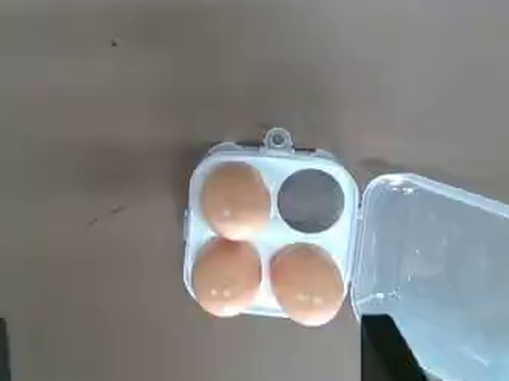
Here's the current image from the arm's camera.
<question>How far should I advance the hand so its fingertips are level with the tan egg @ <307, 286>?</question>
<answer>189 millimetres ahead.</answer>
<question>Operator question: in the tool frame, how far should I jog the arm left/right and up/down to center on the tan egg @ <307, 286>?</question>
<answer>It's 58 millimetres to the right and 71 millimetres down.</answer>
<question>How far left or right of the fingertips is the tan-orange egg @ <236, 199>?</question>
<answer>16 millimetres to the right, roughly.</answer>
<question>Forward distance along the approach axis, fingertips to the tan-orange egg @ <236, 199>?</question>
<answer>The tan-orange egg @ <236, 199>: 188 millimetres.</answer>
